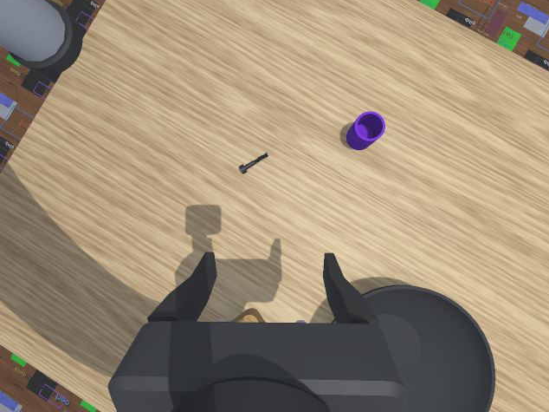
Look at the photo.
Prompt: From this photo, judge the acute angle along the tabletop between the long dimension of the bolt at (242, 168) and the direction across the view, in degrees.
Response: 31 degrees.

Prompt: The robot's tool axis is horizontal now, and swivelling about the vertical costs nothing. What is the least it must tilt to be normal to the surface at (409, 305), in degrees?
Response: 51 degrees.

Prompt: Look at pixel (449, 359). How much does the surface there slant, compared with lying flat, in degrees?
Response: 42 degrees.

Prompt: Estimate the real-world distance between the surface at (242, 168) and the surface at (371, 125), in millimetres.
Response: 164 mm.

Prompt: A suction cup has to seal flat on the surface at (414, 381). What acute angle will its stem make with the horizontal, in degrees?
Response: 57 degrees.

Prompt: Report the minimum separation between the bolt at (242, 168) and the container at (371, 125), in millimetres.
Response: 101 mm.

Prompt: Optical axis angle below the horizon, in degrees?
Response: 87 degrees.

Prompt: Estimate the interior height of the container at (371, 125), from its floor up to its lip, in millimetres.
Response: 36 mm.

